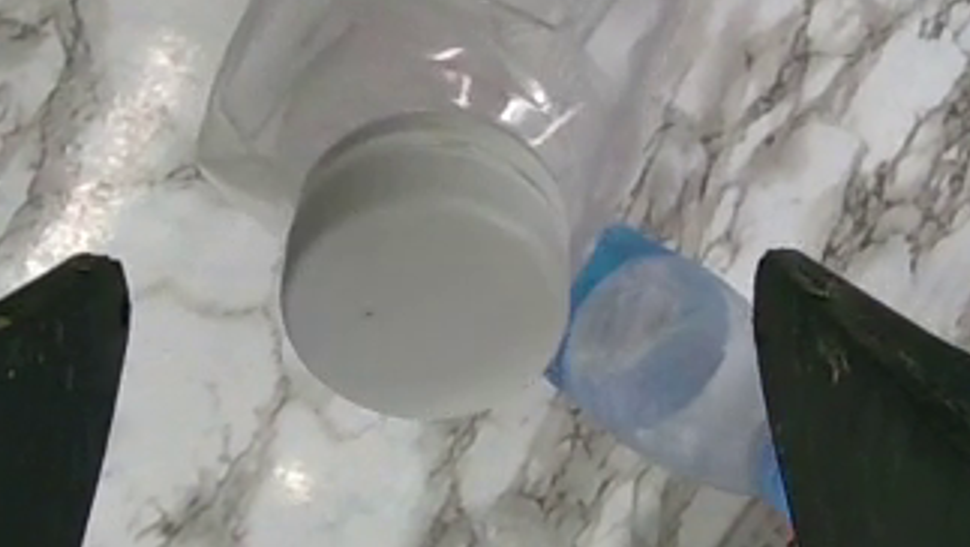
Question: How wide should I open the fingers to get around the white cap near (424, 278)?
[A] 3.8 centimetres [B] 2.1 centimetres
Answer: A

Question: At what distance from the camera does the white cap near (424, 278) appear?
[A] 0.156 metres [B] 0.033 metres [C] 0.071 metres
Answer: A

